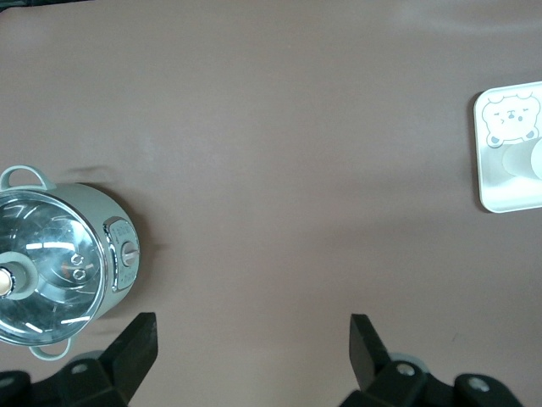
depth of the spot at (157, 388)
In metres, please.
0.652

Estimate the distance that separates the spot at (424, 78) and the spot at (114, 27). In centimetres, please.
55.9

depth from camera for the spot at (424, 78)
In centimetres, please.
58.0

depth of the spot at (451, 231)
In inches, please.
24.0

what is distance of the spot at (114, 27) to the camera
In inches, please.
22.8

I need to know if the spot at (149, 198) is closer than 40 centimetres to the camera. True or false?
false

